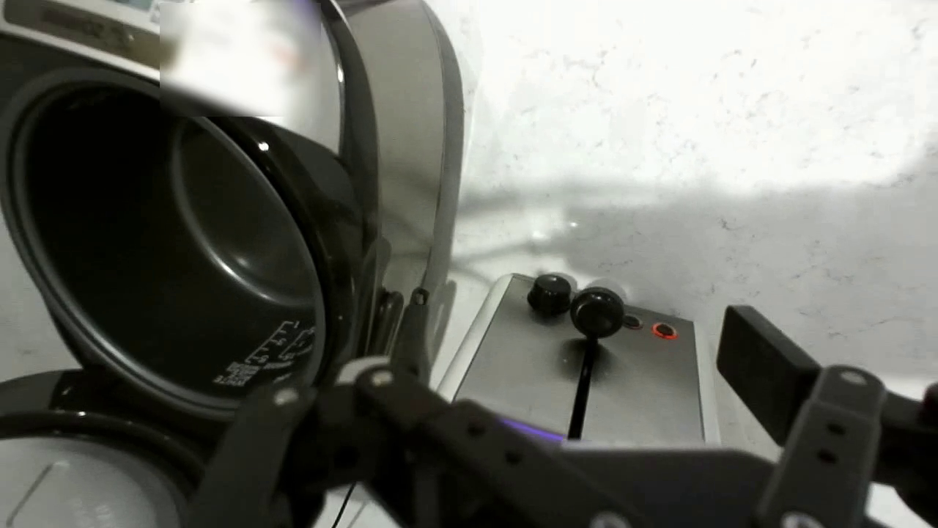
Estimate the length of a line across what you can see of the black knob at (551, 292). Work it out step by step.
Real size ≈ 3.0 cm
Opposite edges: (541, 315), (560, 276)
Apparent size = sqrt((560 - 541)^2 + (315 - 276)^2) = 43 px
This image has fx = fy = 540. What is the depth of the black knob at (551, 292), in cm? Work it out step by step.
Depth = focal length * real size / apparent size = 540 * 3.0 / 43 = 37.7 cm
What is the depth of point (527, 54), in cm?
34.7
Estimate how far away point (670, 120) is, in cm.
34.1
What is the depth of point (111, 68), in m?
0.215
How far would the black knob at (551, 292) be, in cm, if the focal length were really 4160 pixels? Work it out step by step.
Depth = focal length * real size / apparent size = 4160 * 3.0 / 43 = 290.2 cm
